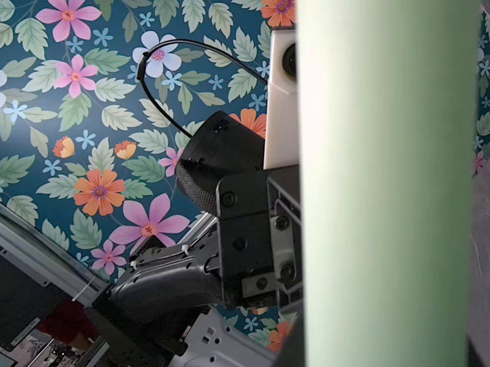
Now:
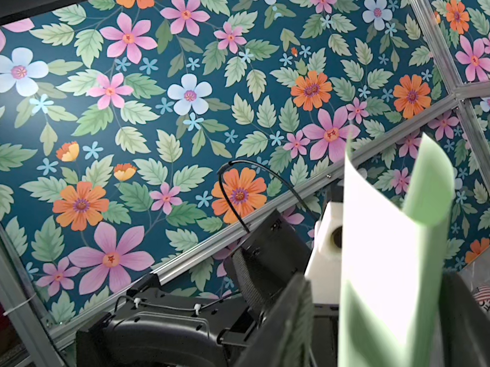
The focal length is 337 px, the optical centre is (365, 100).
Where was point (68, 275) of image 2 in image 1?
[117, 254]
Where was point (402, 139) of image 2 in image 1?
hidden
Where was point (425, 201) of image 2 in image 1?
moved
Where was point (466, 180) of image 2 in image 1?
[487, 48]
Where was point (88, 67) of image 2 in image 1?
[43, 59]
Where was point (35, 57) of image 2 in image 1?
out of view
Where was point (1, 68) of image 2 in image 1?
out of view
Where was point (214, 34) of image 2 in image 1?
out of view
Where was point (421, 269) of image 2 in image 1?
moved
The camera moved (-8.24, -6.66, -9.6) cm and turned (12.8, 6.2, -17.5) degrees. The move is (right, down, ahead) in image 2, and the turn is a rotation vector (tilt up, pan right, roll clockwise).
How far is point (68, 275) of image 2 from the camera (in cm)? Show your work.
Match in image 1: (117, 254)
Lens distortion: small, but non-square pixels can throw off triangulation
Depth by eye ≈ 66.5 cm
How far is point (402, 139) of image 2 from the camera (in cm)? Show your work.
Match in image 1: hidden, so can't triangulate
Depth by eye ≈ 95.1 cm
